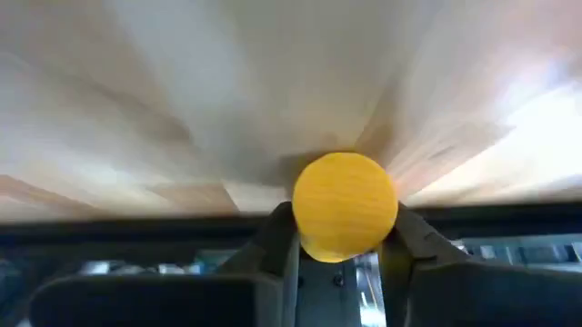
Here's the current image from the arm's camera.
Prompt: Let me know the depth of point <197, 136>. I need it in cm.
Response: 7.8 cm.

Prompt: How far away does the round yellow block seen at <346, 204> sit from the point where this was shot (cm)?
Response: 8.4 cm.

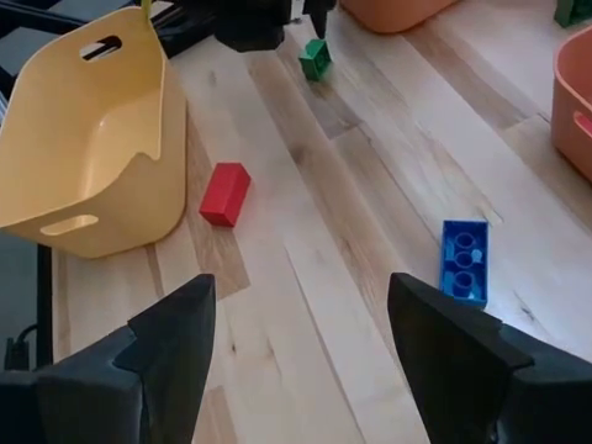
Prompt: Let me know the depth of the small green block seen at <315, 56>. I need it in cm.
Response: 45.7 cm.

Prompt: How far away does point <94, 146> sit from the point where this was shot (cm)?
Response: 53.4 cm.

